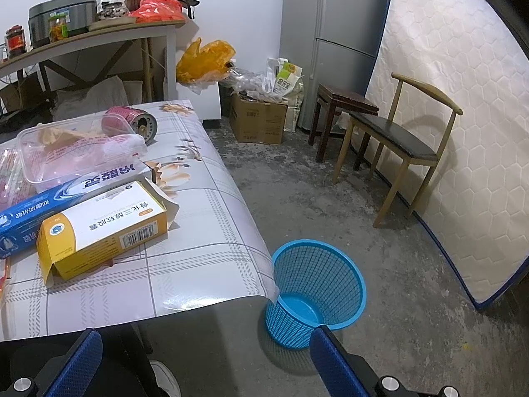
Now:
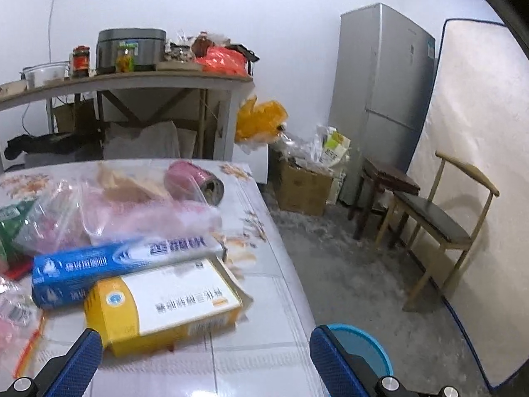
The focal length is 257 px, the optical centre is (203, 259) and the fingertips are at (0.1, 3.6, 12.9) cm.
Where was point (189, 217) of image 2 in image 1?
[113, 146]
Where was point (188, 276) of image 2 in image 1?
[118, 197]
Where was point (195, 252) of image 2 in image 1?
[124, 177]
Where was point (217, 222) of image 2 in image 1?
[141, 147]
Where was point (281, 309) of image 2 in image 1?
[213, 215]
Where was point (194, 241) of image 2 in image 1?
[124, 169]
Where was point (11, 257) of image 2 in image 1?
out of view
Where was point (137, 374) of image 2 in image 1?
[82, 290]
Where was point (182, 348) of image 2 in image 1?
[120, 260]
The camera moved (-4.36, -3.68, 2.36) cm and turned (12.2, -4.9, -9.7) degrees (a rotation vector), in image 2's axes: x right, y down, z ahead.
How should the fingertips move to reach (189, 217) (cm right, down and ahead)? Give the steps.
In image 1: (113, 146)
Lens distortion: too large to triangulate
Depth ≈ 24.8 cm
Right of the camera = (x - centre x) × depth / focal length = (189 - 203) × 24.8 / 257 = -1.4 cm
Down from the camera = (y - centre y) × depth / focal length = (217 - 259) × 24.8 / 257 = -4.1 cm
Offset = (right, down, depth) - fingertips = (-1.4, -4.1, 24.8) - (0.1, 3.6, 12.9) = (-1.5, -7.7, 11.9) cm
Between the fingers? no
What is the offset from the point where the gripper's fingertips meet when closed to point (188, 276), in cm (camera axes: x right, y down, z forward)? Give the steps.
In image 1: (118, 197)
Lens distortion: too large to triangulate
Depth ≈ 23.9 cm
Right of the camera = (x - centre x) × depth / focal length = (188 - 203) × 23.9 / 257 = -1.4 cm
Down from the camera = (y - centre y) × depth / focal length = (276 - 259) × 23.9 / 257 = 1.6 cm
Offset = (right, down, depth) - fingertips = (-1.4, 1.6, 23.9) - (0.1, 3.6, 12.9) = (-1.5, -2.0, 11.0) cm
Between the fingers? no
